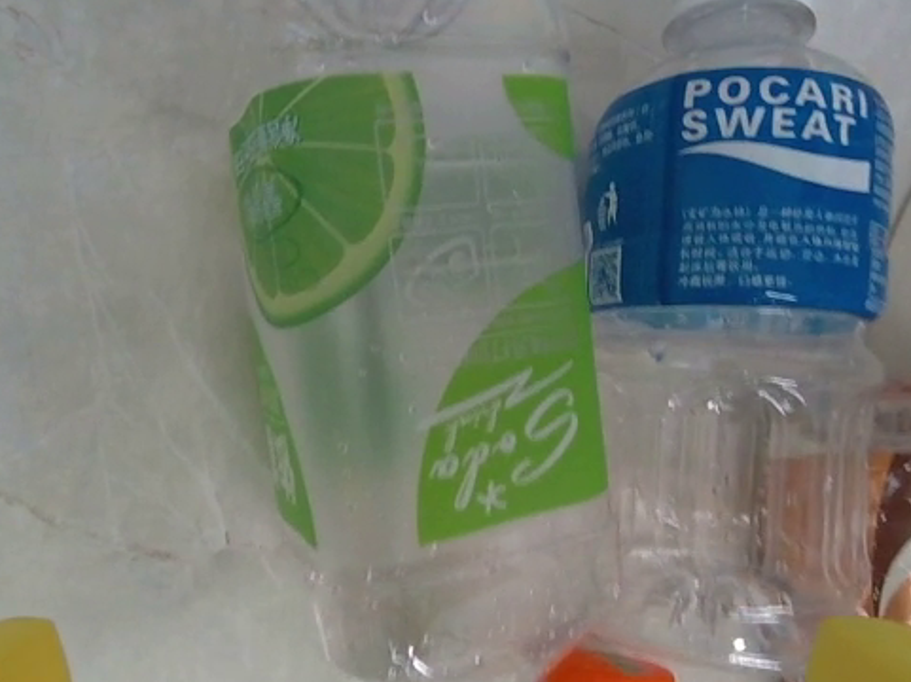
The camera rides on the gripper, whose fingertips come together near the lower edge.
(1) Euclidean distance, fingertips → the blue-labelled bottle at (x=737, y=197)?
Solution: 10.2 cm
